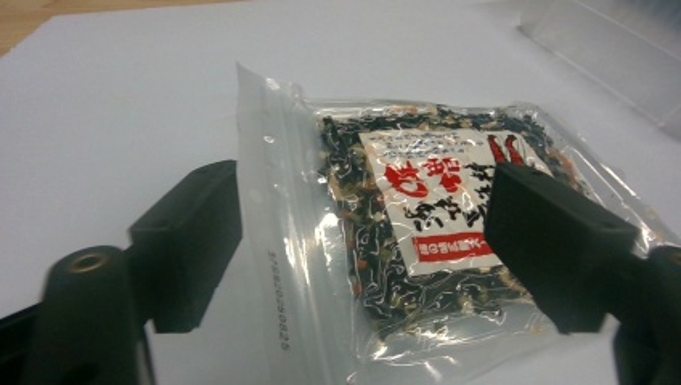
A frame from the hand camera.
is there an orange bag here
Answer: no
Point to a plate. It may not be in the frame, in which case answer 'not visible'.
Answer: not visible
Between the spot at pixel (159, 178) and the spot at pixel (301, 206), how far is it in millimetres?
Answer: 77mm
Let me know the depth of the bag @ (418, 215). (Unit: millimetres)
It may not be in the frame, in which case answer 'not visible'.
Answer: 178mm
